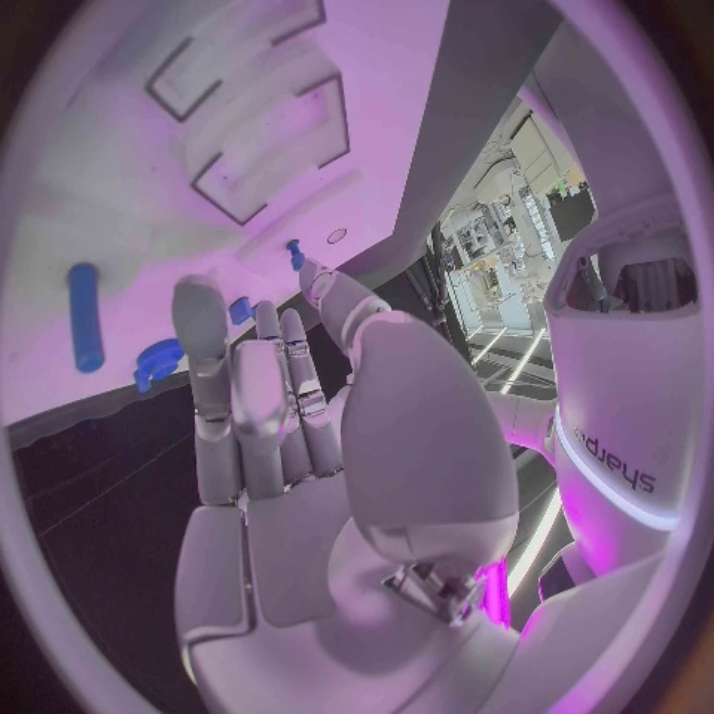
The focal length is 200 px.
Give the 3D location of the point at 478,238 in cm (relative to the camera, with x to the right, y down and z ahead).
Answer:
(204.7, -151.1, 262.3)

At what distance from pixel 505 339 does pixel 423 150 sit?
482.1cm

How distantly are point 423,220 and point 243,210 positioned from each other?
0.311 metres

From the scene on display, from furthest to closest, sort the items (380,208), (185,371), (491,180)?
(491,180) > (185,371) > (380,208)

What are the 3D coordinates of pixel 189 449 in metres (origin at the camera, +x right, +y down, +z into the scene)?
(-0.663, 0.309, 0.644)

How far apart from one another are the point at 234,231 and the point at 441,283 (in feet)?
2.193

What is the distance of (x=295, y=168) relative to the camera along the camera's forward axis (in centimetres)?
7.8

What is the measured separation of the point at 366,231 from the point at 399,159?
0.101 meters

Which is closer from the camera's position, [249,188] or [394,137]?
[249,188]

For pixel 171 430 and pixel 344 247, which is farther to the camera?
pixel 171 430

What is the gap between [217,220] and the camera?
0.312ft

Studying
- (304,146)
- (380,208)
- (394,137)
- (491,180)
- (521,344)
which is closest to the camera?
(304,146)

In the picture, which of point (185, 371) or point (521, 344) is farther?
point (521, 344)

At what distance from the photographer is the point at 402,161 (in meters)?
0.136

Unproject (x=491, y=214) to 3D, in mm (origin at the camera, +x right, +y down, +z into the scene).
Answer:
(2171, -1744, 2341)

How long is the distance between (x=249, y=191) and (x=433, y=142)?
154mm

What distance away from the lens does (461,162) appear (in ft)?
0.563

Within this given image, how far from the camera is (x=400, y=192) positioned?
0.606 ft

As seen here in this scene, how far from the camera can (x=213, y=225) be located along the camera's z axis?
95mm

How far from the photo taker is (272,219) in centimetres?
12.3

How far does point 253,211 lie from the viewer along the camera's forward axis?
8.7 cm

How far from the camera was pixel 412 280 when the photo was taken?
69.0 centimetres

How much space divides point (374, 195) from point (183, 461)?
94.5cm
